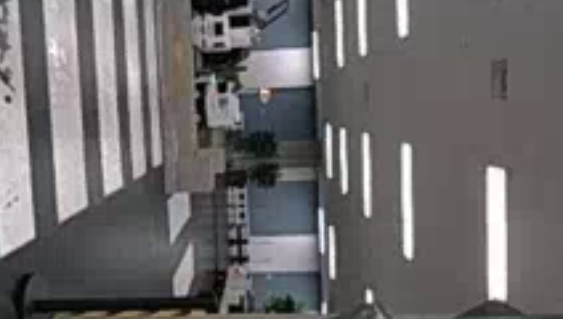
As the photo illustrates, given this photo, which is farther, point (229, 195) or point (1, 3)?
point (229, 195)

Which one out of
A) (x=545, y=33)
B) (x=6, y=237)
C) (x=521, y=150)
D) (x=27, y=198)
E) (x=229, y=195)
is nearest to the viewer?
(x=6, y=237)

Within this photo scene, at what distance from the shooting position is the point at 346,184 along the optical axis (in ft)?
35.004

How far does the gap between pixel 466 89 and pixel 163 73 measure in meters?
3.370

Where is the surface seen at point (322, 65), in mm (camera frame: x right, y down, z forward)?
(854, -2125, 13334)

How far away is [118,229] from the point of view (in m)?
4.267

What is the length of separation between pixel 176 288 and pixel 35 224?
4.374 m

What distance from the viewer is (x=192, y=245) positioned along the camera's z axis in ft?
27.978

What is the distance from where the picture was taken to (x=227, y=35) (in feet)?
30.240

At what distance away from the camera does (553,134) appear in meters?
3.388

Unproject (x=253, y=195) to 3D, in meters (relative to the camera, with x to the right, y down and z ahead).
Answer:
(-0.733, 0.869, 14.113)

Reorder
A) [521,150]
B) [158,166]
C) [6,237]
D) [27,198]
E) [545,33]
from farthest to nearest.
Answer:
[158,166] → [521,150] → [545,33] → [27,198] → [6,237]

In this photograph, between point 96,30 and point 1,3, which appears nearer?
point 1,3

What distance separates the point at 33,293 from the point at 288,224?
38.513 feet

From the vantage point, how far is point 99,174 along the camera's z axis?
3.825 metres

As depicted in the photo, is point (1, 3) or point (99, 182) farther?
point (99, 182)

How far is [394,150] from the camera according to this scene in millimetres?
7059

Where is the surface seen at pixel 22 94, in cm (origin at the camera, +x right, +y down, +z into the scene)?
(-122.6, -31.0, 257.0)

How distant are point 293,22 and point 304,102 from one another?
189.5 cm

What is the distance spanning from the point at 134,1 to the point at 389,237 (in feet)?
14.055

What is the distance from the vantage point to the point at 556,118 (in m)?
3.361

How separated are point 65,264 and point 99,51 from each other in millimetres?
1613

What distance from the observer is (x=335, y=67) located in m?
11.316
